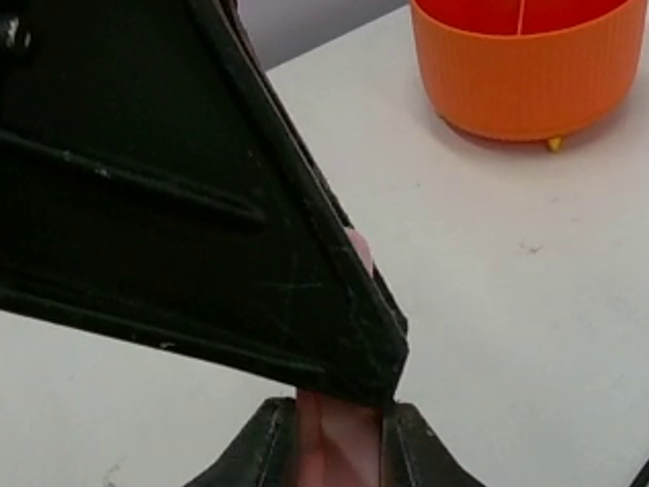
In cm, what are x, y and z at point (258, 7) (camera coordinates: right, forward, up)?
(-5.3, 67.6, 19.2)

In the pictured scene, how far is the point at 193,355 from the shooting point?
0.13 m

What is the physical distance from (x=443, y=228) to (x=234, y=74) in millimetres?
390

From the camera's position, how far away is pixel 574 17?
0.51 metres

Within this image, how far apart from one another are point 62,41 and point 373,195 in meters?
0.42

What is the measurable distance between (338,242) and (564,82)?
397 millimetres

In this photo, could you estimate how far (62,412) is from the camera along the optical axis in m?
0.46

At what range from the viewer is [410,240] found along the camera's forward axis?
50.1cm

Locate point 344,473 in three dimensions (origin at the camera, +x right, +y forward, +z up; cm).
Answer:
(0.4, 14.0, -4.1)

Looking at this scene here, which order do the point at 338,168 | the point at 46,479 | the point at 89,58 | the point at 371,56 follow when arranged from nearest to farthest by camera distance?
the point at 89,58 < the point at 46,479 < the point at 338,168 < the point at 371,56

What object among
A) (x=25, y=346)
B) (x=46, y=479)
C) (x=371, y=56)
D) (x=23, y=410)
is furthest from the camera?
(x=371, y=56)

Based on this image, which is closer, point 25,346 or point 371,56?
point 25,346

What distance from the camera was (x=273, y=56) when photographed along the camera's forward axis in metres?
0.71

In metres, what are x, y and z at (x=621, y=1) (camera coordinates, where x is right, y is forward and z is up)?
(0.186, 0.513, 0.152)

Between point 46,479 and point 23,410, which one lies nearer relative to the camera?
point 46,479

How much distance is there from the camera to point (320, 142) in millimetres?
585

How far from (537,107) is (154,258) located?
0.41 metres

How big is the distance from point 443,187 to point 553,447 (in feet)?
0.66

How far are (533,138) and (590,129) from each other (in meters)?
0.05

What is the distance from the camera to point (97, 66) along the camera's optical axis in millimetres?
124

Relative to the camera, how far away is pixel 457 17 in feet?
1.78

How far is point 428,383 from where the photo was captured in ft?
1.39

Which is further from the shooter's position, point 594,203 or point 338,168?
point 338,168
